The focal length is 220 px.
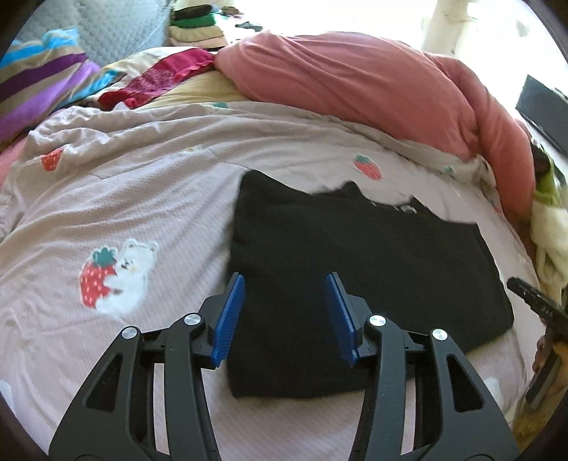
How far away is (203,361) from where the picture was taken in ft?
0.20

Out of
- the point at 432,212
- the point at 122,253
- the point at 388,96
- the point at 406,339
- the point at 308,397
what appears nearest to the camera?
the point at 406,339

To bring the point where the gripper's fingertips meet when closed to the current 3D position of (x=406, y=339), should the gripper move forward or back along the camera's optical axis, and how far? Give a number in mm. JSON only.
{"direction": "back", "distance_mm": 66}

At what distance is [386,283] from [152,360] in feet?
0.65

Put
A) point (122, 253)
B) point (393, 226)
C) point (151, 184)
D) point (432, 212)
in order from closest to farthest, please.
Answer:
point (122, 253), point (151, 184), point (393, 226), point (432, 212)

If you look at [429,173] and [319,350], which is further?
[429,173]

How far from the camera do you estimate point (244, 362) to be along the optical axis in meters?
0.12

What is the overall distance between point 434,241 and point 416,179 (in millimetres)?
179

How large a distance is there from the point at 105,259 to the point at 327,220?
0.24 m

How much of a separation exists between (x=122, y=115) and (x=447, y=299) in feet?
1.93

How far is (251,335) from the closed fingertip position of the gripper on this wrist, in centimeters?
4.6

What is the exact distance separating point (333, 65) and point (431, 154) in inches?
11.95

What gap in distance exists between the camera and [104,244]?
0.18 m

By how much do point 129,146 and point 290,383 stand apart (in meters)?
0.37

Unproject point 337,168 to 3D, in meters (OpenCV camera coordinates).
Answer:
(0.089, -0.095, 0.345)

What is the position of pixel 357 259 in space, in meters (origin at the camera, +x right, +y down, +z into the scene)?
(0.071, 0.032, 0.200)

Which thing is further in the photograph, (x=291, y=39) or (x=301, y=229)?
(x=291, y=39)

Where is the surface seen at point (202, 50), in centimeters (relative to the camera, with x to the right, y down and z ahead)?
(-35.3, -77.0, 67.5)

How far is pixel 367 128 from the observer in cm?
43.9

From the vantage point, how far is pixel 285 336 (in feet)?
0.46

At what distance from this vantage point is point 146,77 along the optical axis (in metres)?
0.46

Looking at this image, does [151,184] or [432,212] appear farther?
[432,212]

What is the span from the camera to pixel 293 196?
241 mm

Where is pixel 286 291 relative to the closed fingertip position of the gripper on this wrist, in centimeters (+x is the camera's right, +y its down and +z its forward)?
(0.2, 1.5, 3.2)

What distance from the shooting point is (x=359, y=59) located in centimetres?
35.5

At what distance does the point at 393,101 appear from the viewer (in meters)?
0.38

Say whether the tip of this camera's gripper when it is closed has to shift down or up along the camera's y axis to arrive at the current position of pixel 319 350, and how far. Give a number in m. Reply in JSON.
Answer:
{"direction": "down", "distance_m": 0.055}
